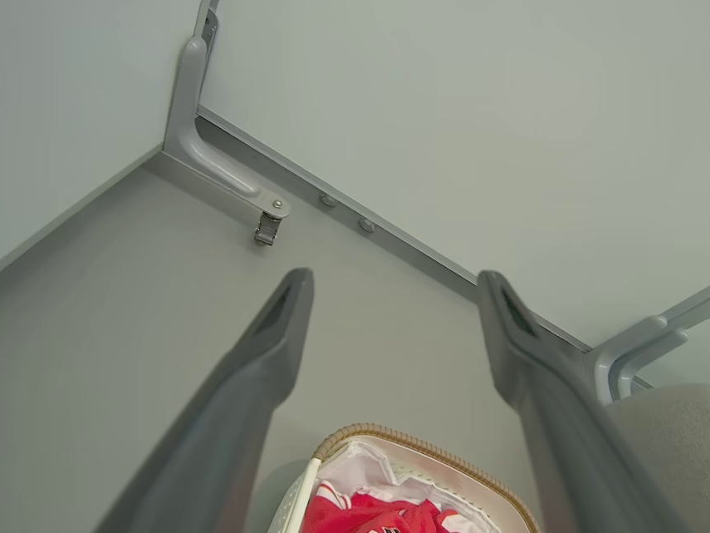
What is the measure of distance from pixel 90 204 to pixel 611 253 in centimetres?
84.5

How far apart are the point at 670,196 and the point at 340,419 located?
0.614 metres

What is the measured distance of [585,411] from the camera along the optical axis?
0.212ft

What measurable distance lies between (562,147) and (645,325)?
438 millimetres

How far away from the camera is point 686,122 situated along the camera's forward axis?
522 mm

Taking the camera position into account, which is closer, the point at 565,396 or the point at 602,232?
the point at 565,396

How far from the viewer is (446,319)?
0.798 meters

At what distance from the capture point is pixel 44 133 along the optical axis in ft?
1.234

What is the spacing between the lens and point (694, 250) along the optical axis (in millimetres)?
645

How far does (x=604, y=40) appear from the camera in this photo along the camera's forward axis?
19.21 inches

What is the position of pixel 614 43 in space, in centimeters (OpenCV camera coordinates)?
(33.6, -28.9, 48.7)

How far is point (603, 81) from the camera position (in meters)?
0.520

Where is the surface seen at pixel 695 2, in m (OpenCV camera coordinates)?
(0.408, -0.317, 0.434)

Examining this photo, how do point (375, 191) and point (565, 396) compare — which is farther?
point (375, 191)

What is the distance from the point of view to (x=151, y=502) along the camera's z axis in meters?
0.056

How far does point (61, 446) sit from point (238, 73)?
21.86 inches

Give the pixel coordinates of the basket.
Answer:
(433, 456)

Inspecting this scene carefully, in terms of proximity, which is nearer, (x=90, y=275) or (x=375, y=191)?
(x=90, y=275)
